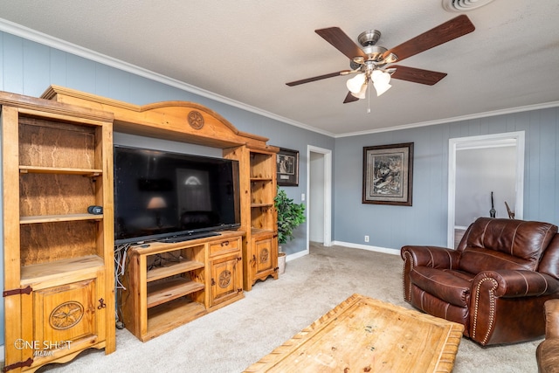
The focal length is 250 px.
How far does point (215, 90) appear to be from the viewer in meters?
3.06

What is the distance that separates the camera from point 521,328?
6.61 feet

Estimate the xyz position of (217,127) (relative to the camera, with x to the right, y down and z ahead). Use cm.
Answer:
(-67, -64, 274)

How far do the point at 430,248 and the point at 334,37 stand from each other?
2.46m

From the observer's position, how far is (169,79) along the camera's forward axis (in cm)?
275

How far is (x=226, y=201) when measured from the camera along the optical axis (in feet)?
9.67

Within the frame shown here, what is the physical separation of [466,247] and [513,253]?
0.45 metres

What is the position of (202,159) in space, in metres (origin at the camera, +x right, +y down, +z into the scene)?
(-0.82, -0.29, 2.68)

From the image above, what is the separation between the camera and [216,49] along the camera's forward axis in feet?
7.07

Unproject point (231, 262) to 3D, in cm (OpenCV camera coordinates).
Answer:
(-53, 84, 280)

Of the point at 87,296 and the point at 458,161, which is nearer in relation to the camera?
the point at 87,296

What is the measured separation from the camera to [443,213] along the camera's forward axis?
4.36m

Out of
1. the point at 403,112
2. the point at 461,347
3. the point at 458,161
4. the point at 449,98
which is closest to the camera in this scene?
the point at 461,347

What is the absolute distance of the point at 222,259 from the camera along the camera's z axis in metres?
2.70

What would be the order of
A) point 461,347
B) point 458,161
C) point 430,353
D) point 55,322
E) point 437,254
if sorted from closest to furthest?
point 430,353
point 55,322
point 461,347
point 437,254
point 458,161

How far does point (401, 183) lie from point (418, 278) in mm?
2686

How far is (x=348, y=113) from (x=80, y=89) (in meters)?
3.37

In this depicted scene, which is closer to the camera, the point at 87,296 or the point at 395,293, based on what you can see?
the point at 87,296

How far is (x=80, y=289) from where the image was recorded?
5.94 ft

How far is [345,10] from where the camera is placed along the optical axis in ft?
5.46

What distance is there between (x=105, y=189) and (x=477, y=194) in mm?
8544

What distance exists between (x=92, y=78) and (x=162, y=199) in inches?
48.3

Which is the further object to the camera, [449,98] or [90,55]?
[449,98]
